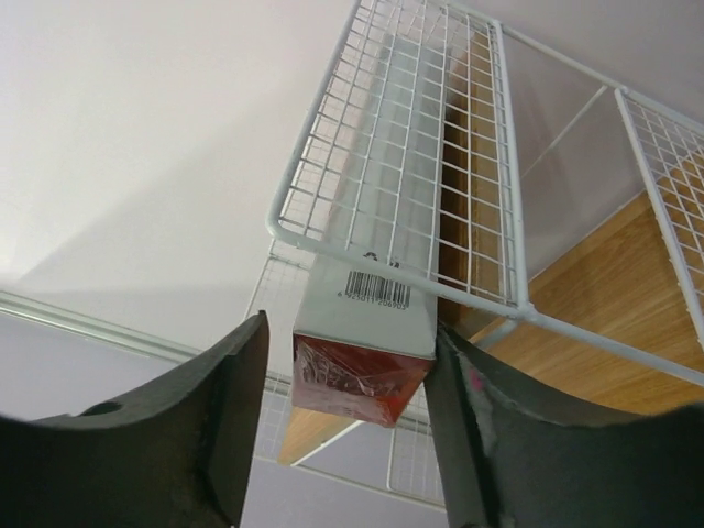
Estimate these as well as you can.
Question: how much to nudge the hand left or right for the box at <363, 330>
A rough figure will do.
Answer: right by 5 millimetres

